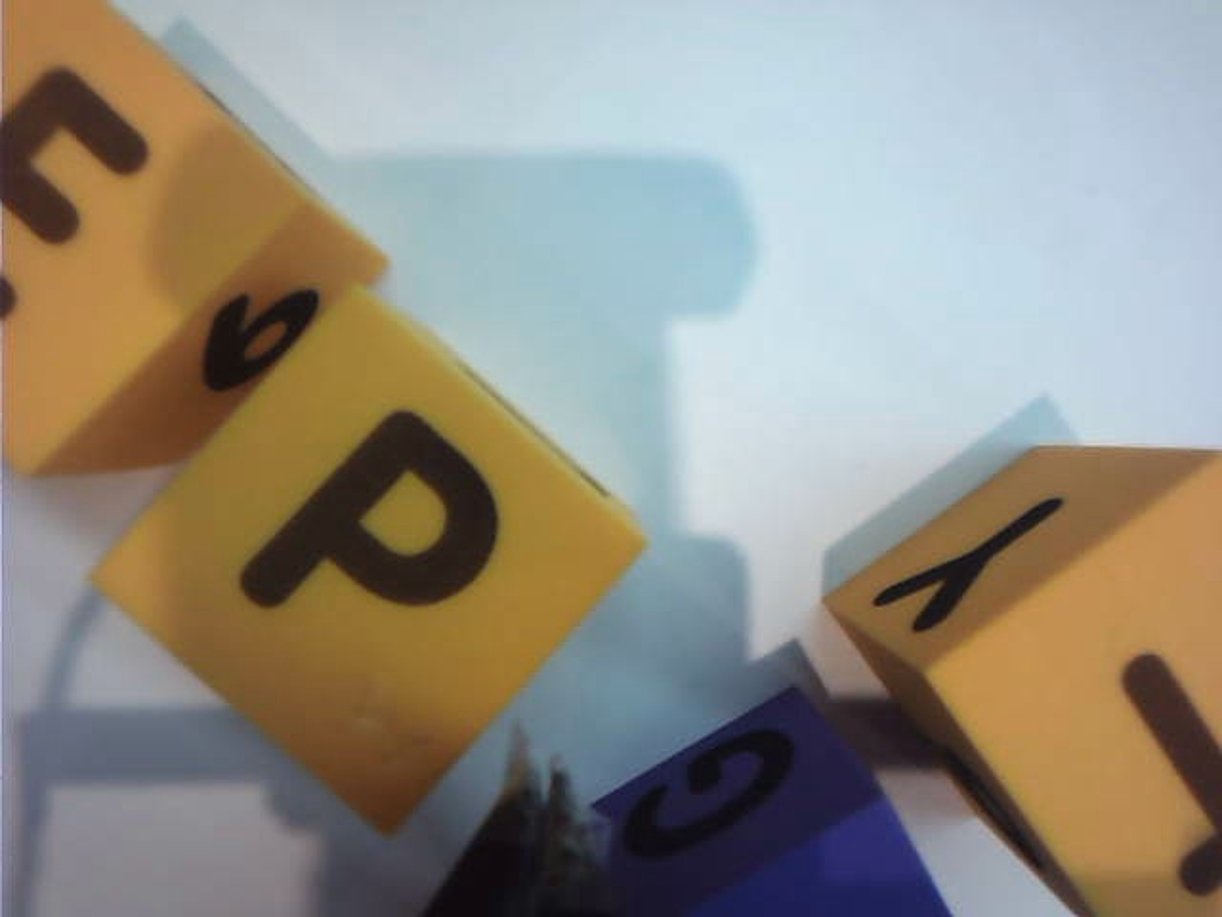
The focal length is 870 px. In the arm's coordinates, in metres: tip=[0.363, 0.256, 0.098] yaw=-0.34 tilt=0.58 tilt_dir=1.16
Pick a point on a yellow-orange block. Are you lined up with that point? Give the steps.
Yellow-orange block: pixel (1041, 625)
Going straight down, the gripper lands at: (561, 667)
Error right in the image ≈ 0.063 m
Error up in the image ≈ 0.017 m
Image right, in the arm's axes = (cos(yaw), sin(yaw)) = (cos(-0.34), sin(-0.34)) = (0.943, -0.333)
Image up, in the arm's axes = (-sin(yaw), cos(yaw)) = (0.333, 0.943)
Move = error right * image right + error up * image up = 0.063 * (0.943, -0.333) + 0.017 * (0.333, 0.943) = (0.065, -0.005) m
Target = tip + move = (0.363, 0.256) + (0.065, -0.005) = (0.428, 0.251) m
Distance to move = sqrt(0.065^2 + (-0.005)^2) = 0.065 m
Lined up (within 0.02 m)? 0.065 >= 0.02, so no
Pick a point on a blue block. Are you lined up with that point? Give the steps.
Blue block: pixel (766, 820)
Going straight down, the gripper lands at: (561, 667)
Error right in the image ≈ 0.030 m
Error up in the image ≈ -0.013 m
Image right, in the arm's axes = (cos(yaw), sin(yaw)) = (cos(-0.34), sin(-0.34)) = (0.943, -0.333)
Image up, in the arm's axes = (-sin(yaw), cos(yaw)) = (0.333, 0.943)
Move = error right * image right + error up * image up = 0.030 * (0.943, -0.333) + (-0.013) * (0.333, 0.943) = (0.024, -0.022) m
Target = tip + move = (0.363, 0.256) + (0.024, -0.022) = (0.387, 0.234) m
Distance to move = sqrt(0.024^2 + (-0.022)^2) = 0.033 m
Lined up (within 0.02 m)? 0.033 >= 0.02, so no
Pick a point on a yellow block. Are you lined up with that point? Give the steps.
Yellow block: pixel (375, 553)
Going straight down, the gripper lands at: (561, 667)
Error right in the image ≈ -0.023 m
Error up in the image ≈ 0.025 m
Image right, in the arm's axes = (cos(yaw), sin(yaw)) = (cos(-0.34), sin(-0.34)) = (0.943, -0.333)
Image up, in the arm's axes = (-sin(yaw), cos(yaw)) = (0.333, 0.943)
Move = error right * image right + error up * image up = -0.023 * (0.943, -0.333) + 0.025 * (0.333, 0.943) = (-0.013, 0.031) m
Target = tip + move = (0.363, 0.256) + (-0.013, 0.031) = (0.350, 0.287) m
Distance to move = sqrt((-0.013)^2 + 0.031^2) = 0.034 m
Lined up (within 0.02 m)? 0.034 >= 0.02, so no
